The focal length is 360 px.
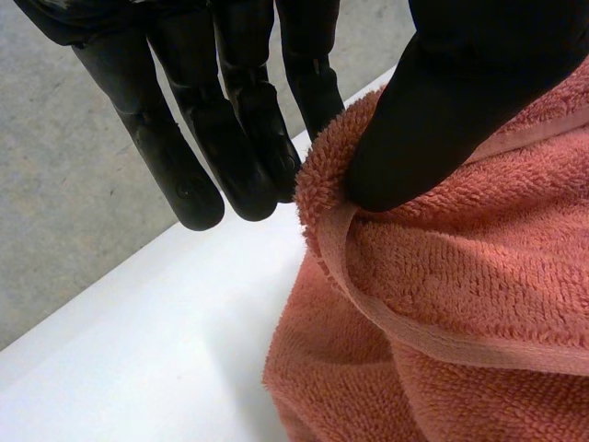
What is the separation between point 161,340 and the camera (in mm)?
323

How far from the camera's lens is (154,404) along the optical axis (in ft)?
0.83

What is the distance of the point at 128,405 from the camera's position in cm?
26.5

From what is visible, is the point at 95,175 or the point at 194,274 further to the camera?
the point at 95,175

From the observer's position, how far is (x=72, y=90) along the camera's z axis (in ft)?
1.70

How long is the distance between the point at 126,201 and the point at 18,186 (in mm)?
141

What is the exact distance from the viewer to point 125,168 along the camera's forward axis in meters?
0.57

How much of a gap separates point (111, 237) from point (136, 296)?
19.0cm

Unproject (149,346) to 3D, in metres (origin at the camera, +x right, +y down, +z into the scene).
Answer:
(-0.131, 0.110, 0.322)

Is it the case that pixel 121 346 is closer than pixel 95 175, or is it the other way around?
pixel 121 346

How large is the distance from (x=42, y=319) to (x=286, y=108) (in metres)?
0.54

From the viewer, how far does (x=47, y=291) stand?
54.9 cm

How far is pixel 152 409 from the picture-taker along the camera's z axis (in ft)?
0.82

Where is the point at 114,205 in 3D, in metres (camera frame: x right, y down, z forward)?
(-0.287, -0.029, 0.571)

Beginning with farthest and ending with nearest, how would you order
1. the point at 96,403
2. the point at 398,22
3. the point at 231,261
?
the point at 398,22, the point at 231,261, the point at 96,403

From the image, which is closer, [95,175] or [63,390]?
[63,390]

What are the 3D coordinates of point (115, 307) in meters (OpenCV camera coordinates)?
(-0.220, 0.102, 0.440)

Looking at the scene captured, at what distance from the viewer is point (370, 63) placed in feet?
2.44

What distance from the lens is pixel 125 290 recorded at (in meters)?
0.47

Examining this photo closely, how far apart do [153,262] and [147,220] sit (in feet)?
0.38

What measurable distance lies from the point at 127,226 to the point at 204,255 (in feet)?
0.73

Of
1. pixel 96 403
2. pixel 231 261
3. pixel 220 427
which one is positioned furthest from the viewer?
pixel 231 261

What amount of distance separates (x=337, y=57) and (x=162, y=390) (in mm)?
657
